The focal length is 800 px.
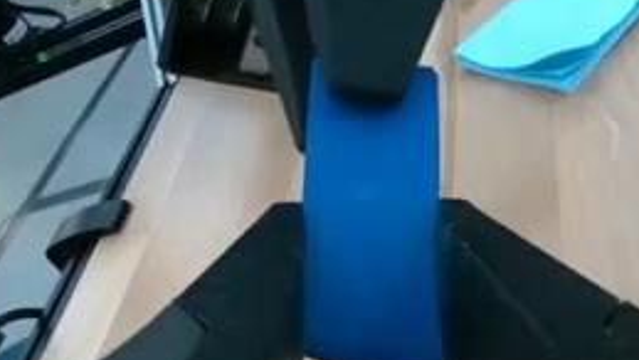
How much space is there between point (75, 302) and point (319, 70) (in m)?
0.37

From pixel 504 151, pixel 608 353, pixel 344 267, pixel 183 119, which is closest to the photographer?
pixel 608 353

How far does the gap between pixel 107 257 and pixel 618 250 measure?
0.953ft

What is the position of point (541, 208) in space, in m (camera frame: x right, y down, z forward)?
(0.090, 0.011, 0.332)

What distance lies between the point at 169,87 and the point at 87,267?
0.614 feet

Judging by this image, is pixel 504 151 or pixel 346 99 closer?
pixel 346 99

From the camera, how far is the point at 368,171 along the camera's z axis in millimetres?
113

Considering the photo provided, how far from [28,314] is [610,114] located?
0.33 metres

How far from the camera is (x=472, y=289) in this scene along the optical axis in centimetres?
8.8

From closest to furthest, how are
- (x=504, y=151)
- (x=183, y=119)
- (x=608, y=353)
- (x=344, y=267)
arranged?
1. (x=608, y=353)
2. (x=344, y=267)
3. (x=504, y=151)
4. (x=183, y=119)

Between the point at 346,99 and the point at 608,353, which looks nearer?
the point at 608,353

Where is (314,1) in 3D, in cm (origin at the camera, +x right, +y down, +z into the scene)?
(-0.1, -2.7, 12.0)

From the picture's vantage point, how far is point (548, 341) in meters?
0.07

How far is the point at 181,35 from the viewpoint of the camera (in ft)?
0.73

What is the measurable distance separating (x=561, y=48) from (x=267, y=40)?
270 millimetres

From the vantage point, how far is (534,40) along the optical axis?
0.40 metres

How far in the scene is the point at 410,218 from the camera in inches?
4.33

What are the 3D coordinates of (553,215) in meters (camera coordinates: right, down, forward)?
(0.093, 0.013, 0.326)

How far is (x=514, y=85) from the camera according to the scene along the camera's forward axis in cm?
40.0

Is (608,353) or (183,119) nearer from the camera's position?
(608,353)

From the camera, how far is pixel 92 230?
488 millimetres

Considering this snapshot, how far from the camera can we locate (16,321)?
0.45 meters

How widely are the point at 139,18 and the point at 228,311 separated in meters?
0.68
